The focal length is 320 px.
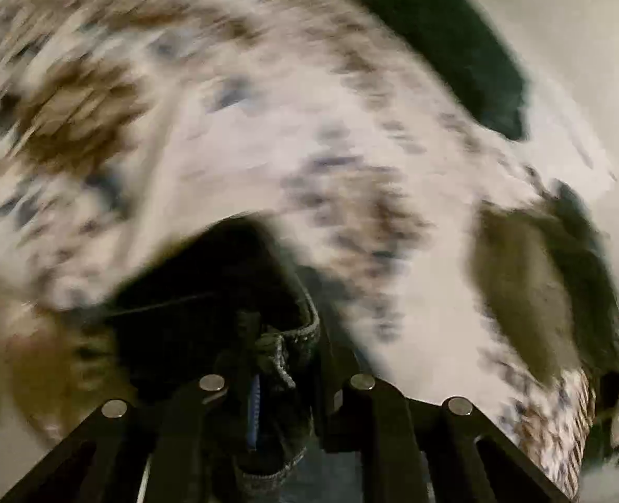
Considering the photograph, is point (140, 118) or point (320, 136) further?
point (320, 136)

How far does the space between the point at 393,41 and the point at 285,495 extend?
1.070 metres

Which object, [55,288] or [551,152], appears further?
[551,152]

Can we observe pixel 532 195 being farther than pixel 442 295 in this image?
Yes

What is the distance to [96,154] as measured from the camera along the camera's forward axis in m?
0.211

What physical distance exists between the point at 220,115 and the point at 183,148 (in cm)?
6.4

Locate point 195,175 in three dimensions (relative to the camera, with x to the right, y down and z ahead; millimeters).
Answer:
(-93, -62, 247)

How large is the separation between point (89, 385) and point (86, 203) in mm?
130

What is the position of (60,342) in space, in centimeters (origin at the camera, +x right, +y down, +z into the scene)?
(-15.4, 6.0, 15.1)

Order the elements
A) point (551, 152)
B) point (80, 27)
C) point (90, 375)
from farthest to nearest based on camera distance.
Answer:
point (551, 152)
point (80, 27)
point (90, 375)

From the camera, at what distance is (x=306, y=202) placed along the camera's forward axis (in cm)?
29.6

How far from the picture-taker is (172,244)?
0.692ft

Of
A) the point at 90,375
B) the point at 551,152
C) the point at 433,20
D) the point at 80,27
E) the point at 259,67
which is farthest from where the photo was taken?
the point at 551,152

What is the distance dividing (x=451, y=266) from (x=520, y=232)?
0.595 feet

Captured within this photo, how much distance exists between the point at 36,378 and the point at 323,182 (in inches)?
11.90

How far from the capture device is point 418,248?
1.188ft

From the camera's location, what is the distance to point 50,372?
140mm

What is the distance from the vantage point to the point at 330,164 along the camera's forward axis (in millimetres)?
343

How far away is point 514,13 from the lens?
1.027 metres

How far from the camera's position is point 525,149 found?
1.294 m

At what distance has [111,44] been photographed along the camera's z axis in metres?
0.246

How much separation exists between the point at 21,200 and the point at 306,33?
1.756ft

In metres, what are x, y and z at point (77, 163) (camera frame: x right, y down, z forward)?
(-0.184, -0.069, 0.199)
